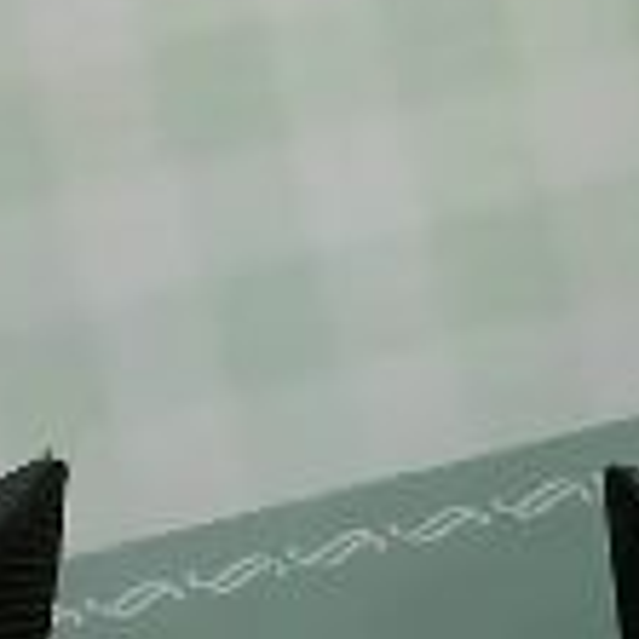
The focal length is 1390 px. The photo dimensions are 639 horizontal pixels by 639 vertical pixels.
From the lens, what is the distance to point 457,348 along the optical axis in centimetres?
44.8

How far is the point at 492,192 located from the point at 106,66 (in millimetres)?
131

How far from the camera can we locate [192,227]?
1.473 ft

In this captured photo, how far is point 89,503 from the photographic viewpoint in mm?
454

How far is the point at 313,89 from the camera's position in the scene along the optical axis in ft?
1.462

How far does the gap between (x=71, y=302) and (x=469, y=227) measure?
5.16 inches

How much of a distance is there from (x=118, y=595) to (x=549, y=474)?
14.6 centimetres

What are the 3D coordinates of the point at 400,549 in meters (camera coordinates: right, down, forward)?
(0.026, 0.075, 0.451)

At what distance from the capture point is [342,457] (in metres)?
0.451

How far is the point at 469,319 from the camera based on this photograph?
0.448 meters

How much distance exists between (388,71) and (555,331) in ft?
0.327

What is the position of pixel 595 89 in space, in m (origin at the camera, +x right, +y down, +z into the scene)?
(0.089, -0.074, 0.443)

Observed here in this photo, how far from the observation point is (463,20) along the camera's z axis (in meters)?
0.443

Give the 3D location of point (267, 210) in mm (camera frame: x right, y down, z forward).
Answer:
(-17, -35, 448)

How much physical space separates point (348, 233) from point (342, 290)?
0.019 m

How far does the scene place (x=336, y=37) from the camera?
0.445 metres

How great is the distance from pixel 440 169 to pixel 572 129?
4.5 cm

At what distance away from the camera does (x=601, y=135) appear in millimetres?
444
